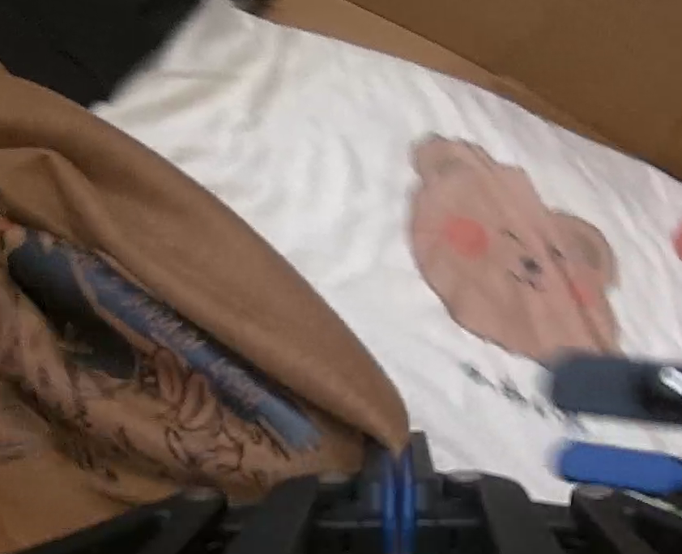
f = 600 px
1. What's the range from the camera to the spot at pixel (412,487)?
The camera is separated from the spot at pixel (412,487) by 10.5 cm.
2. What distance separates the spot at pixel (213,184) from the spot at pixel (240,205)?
Between the spot at pixel (213,184) and the spot at pixel (240,205), the distance is 2.5 cm.
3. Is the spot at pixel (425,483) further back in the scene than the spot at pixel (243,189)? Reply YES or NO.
NO
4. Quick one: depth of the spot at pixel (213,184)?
The camera sees the spot at pixel (213,184) at a depth of 41.4 cm.
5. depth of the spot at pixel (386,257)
The picture puts the spot at pixel (386,257) at a depth of 42.5 cm.
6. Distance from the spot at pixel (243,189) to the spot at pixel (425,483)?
A straight line from the spot at pixel (425,483) to the spot at pixel (243,189) would be 34.3 cm long.
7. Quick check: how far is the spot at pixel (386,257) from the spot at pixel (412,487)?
The segment joining the spot at pixel (386,257) and the spot at pixel (412,487) has a length of 32.5 cm.
